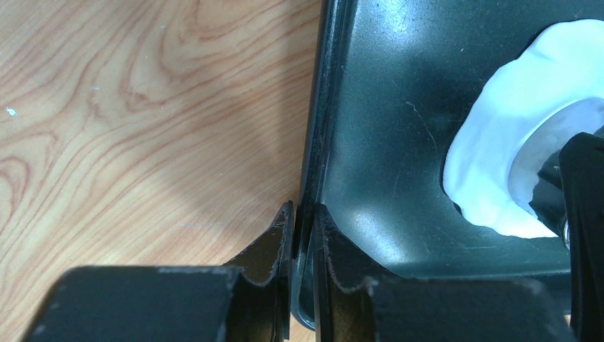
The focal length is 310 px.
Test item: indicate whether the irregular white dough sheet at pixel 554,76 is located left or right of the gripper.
right
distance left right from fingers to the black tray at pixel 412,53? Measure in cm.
right: 4.4 centimeters
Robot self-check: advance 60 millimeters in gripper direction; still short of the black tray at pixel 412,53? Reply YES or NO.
NO
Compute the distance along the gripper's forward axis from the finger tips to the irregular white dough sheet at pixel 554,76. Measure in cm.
4.1 centimeters
